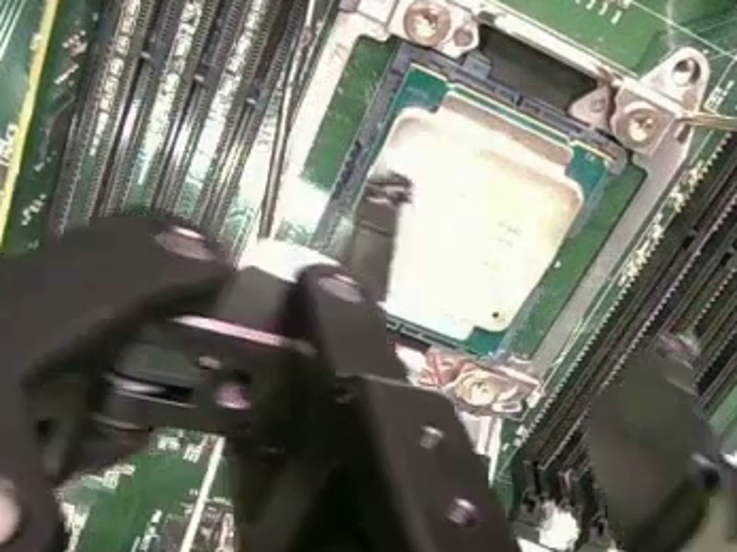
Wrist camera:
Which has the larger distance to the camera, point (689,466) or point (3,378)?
point (689,466)
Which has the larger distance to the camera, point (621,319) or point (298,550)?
point (621,319)
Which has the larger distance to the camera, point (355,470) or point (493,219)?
point (493,219)
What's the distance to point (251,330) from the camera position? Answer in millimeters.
102 mm
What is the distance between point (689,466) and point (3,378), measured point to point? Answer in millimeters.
89 mm
